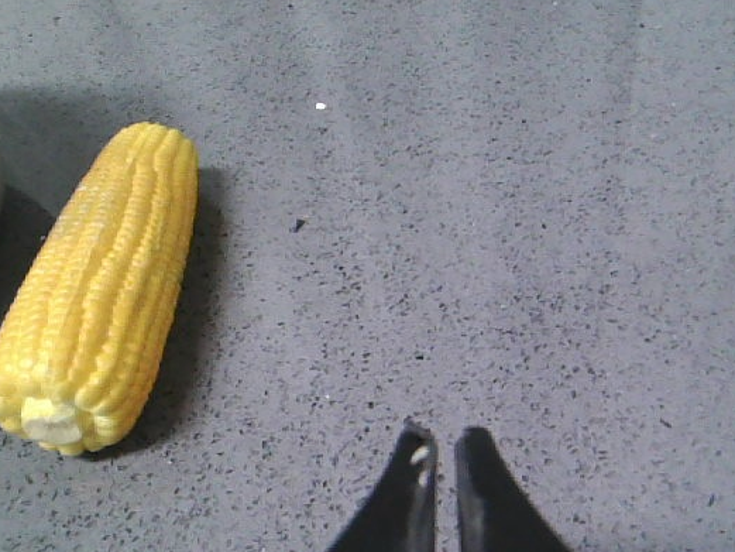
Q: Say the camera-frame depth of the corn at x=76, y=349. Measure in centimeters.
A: ~21.3 centimetres
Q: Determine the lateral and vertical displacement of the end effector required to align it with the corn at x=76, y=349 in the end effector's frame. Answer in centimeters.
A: left 11.2 centimetres, down 2.1 centimetres
